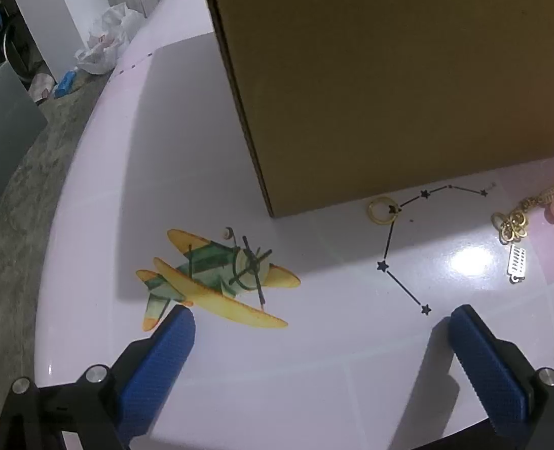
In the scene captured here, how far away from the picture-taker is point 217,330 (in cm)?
11.9

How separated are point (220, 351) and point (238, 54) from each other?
0.102 metres

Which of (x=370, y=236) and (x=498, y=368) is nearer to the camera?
(x=498, y=368)

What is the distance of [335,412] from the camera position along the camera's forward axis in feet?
0.318

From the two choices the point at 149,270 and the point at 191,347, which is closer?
the point at 191,347

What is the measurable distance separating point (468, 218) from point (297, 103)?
0.098 meters

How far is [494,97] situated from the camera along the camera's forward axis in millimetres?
86

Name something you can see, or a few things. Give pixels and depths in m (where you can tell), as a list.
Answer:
- gold ring (383,209)
- gold charm (512,226): 0.118 m
- tall cardboard box (418,62): 0.073 m

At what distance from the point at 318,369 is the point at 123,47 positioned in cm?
159.9

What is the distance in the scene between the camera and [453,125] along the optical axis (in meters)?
0.099

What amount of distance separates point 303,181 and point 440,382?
0.311 feet

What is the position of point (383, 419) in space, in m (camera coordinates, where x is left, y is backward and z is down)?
(-0.037, -0.093, 0.072)

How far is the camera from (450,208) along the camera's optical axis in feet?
0.423

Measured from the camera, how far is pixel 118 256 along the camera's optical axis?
0.142 meters

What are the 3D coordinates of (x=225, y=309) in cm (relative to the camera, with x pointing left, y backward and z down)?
(2.1, -12.2, 3.4)

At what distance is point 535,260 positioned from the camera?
0.108 metres

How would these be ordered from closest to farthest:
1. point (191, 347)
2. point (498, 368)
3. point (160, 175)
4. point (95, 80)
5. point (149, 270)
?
1. point (498, 368)
2. point (191, 347)
3. point (149, 270)
4. point (160, 175)
5. point (95, 80)

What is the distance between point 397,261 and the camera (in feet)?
0.398
